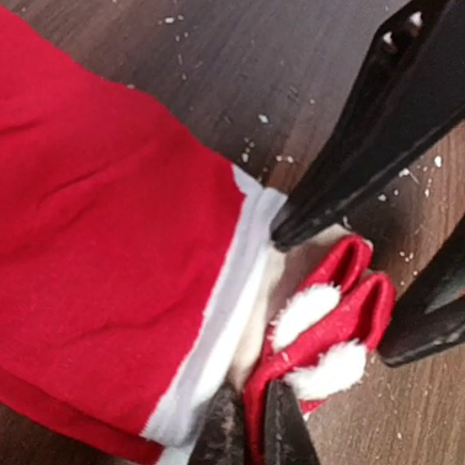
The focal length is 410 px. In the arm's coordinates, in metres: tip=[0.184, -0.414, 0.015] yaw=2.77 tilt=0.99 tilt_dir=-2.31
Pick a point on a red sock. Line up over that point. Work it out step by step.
Red sock: at (30, 190)
Going straight down, the gripper lands at: (253, 400)
Gap right in the picture ≈ -0.059 m
Gap up in the picture ≈ 0.044 m
Picture right, in the arm's axes = (cos(yaw), sin(yaw)) = (cos(2.77), sin(2.77)) = (-0.932, 0.363)
Picture up, in the arm's axes = (-sin(yaw), cos(yaw)) = (-0.363, -0.932)
Move = gap right · picture right + gap up · picture up = -0.059 · (-0.932, 0.363) + 0.044 · (-0.363, -0.932) = (0.039, -0.062) m
New position = tip + move = (0.184, -0.414) + (0.039, -0.062) = (0.223, -0.476) m
Distance to move = √(0.039² + (-0.062)²) = 0.073 m
Lined up already (within 0.02 m)? 0.073 ≥ 0.02, so no
